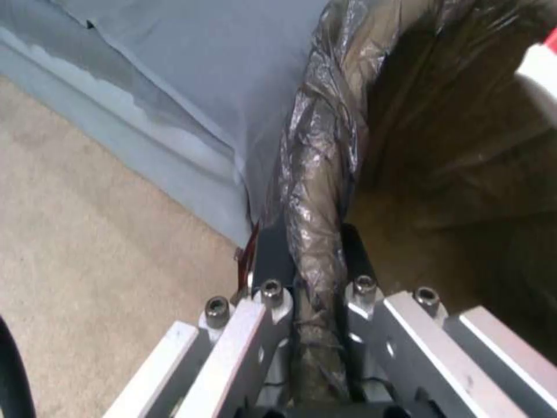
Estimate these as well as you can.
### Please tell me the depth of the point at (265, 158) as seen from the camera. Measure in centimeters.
37.2

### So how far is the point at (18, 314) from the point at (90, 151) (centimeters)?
34.5

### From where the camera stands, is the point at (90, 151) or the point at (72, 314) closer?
point at (72, 314)

